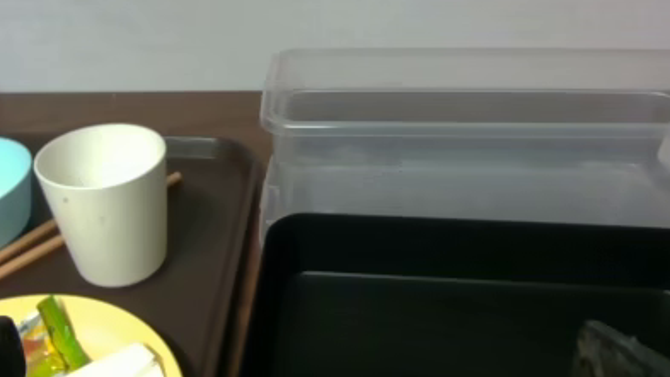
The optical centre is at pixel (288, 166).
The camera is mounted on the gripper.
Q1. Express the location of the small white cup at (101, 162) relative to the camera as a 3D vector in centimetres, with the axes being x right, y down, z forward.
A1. (-12.0, -0.2, 35.6)

